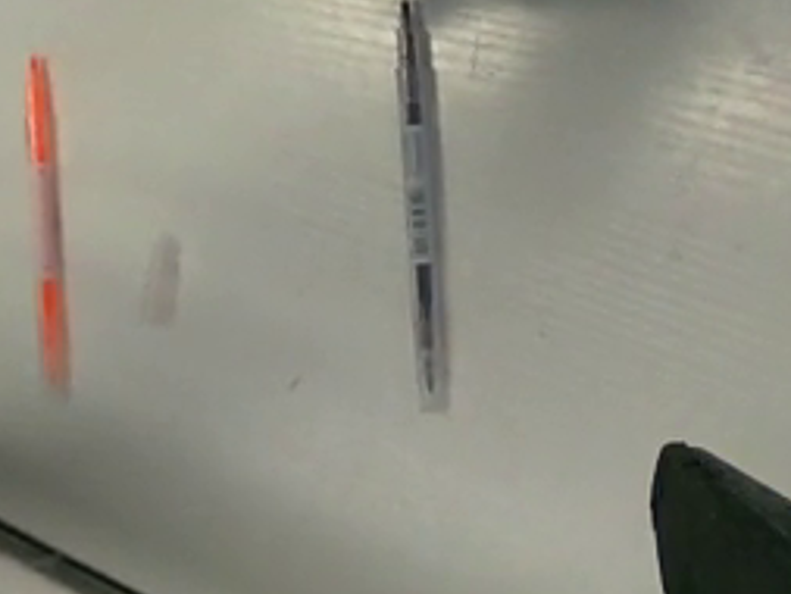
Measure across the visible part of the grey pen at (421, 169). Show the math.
Real size ≈ 14.3 cm
Edges: (410, 0), (437, 406)
Size in pixels = √((437 - 410)² + (406 - 0)²) = 407 px
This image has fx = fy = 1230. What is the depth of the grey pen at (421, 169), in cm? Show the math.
Depth = focal length × real size / size in pixels = 1230 × 14.3 / 407 = 43.2 cm
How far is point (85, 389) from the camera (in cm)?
51.5
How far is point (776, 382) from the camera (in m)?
0.380
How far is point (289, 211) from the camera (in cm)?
46.0
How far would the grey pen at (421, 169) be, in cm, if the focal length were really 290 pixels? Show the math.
Depth = focal length × real size / size in pixels = 290 × 14.3 / 407 = 10.2 cm
